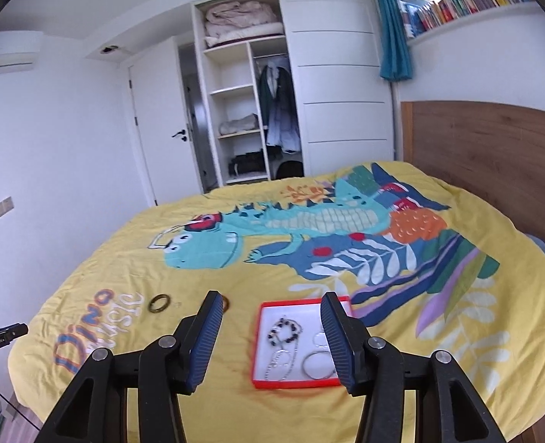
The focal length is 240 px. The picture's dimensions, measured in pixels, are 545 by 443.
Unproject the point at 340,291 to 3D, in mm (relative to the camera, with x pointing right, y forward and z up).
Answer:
(170, 557, -174)

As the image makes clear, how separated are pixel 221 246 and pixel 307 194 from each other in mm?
558

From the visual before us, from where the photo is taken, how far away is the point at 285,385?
341 millimetres

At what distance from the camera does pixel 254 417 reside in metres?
0.30

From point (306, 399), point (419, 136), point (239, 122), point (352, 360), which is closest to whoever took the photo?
point (352, 360)

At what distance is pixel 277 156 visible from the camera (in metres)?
1.88

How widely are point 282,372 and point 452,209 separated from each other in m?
0.69

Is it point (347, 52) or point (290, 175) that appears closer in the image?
point (347, 52)

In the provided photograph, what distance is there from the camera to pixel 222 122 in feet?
6.31

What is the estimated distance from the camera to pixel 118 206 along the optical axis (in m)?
2.04

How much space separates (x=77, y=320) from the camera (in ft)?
1.76

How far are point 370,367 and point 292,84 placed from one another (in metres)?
1.83

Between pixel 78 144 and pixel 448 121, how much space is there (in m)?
2.68

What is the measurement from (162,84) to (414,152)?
219.6cm

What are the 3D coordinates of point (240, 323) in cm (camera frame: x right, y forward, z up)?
(-7.5, 51.8, -23.9)

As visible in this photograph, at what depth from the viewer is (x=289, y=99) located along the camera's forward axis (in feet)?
5.26

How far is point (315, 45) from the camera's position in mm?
1352

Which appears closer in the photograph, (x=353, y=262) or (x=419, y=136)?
(x=353, y=262)

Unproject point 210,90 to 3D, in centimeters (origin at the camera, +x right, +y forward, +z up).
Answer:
(-48.1, 161.6, 103.5)

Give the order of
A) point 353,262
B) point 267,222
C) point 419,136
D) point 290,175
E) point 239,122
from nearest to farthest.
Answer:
point 353,262, point 267,222, point 419,136, point 239,122, point 290,175

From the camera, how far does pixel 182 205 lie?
1.41m

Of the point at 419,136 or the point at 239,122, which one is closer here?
the point at 419,136

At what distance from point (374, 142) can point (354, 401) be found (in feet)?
5.73
